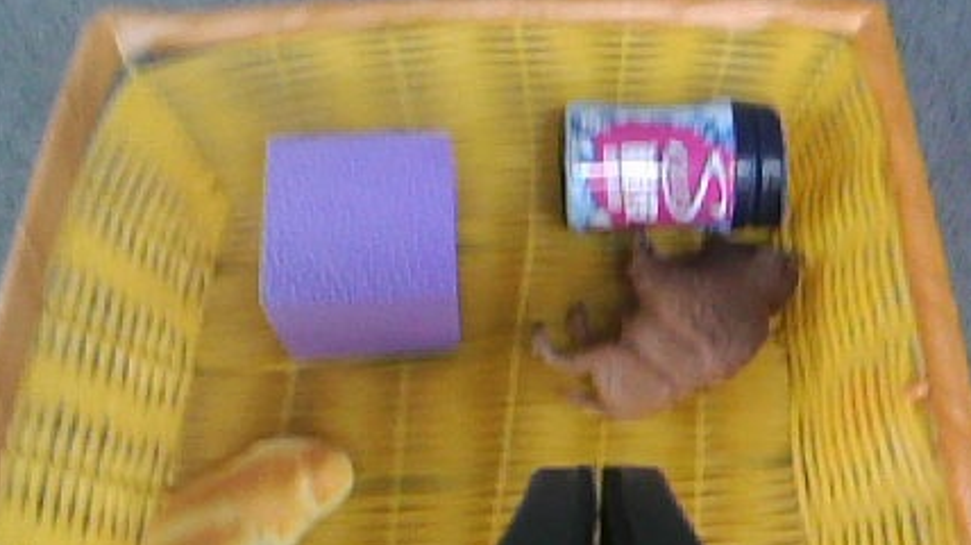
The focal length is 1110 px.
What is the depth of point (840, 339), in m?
0.381
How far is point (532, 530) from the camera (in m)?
0.097
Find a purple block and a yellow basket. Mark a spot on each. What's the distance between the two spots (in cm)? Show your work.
Purple block: at (359, 248), depth ≈ 35.6 cm
Yellow basket: at (826, 473), depth ≈ 37.2 cm
Difference across the image ≈ 16.9 cm
Depth difference = 37.2 − 35.6 = 1.6 cm
Straight-line distance = √(difference across the image² + depth difference²) = √(16.9² + 1.6²) = 17.0 cm
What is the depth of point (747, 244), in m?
0.402
